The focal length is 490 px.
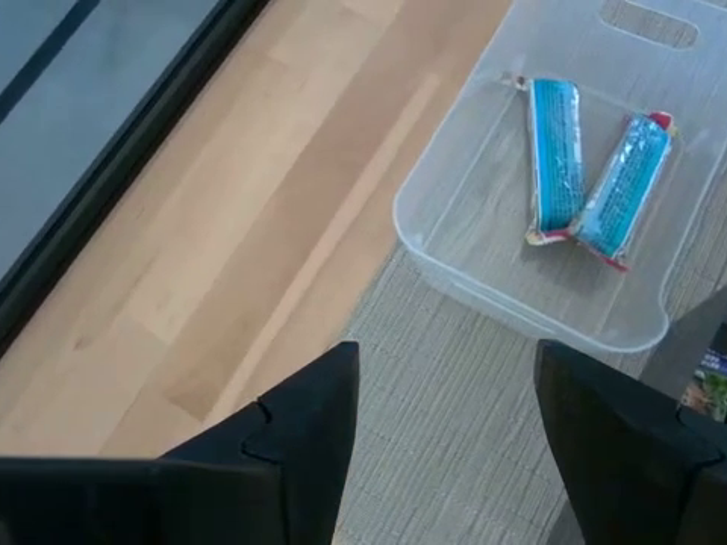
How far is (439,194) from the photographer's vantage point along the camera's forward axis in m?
0.329

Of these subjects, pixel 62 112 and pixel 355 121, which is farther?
pixel 62 112

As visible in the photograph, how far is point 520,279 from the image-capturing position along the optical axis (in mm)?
305

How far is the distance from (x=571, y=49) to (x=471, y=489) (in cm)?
29.1

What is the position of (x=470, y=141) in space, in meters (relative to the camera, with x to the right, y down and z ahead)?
(0.074, -0.091, 0.338)

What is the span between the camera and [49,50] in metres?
1.333

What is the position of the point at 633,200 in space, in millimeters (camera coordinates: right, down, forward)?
(159, -42, 280)

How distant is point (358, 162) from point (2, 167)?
124.6 cm

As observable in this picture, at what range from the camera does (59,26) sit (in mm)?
1341

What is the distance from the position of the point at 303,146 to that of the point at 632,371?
26.3cm

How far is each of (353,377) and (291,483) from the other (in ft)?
0.104

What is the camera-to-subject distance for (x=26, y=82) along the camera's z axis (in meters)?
1.341

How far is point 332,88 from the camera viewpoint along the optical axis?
367 mm

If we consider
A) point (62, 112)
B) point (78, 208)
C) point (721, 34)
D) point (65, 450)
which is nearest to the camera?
point (721, 34)

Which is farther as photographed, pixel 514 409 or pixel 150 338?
pixel 150 338

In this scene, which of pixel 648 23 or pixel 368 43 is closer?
pixel 648 23

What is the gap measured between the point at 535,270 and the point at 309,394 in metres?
0.257

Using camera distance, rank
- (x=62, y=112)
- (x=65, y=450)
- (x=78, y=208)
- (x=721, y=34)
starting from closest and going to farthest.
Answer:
(x=721, y=34)
(x=65, y=450)
(x=78, y=208)
(x=62, y=112)

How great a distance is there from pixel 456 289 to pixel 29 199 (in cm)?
122.9

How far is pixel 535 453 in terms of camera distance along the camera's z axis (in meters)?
0.275

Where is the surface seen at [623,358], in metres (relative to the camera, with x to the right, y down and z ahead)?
(0.156, 0.051, 0.285)

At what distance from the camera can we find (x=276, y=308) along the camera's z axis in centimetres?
32.3

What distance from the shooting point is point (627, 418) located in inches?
2.61
